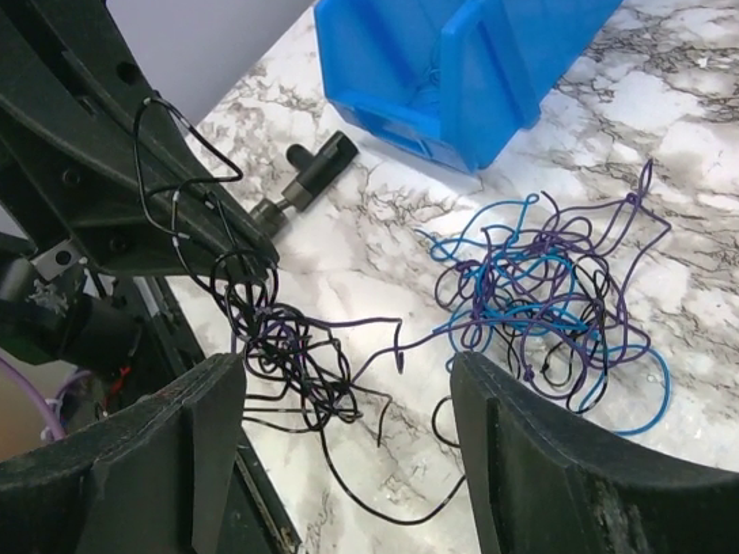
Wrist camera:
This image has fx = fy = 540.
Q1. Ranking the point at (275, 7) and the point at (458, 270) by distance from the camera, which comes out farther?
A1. point at (275, 7)

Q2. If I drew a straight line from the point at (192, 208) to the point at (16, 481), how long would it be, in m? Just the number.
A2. 0.121

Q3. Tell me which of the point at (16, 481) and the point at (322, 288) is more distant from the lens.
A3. point at (322, 288)

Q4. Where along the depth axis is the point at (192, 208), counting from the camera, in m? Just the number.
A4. 0.171

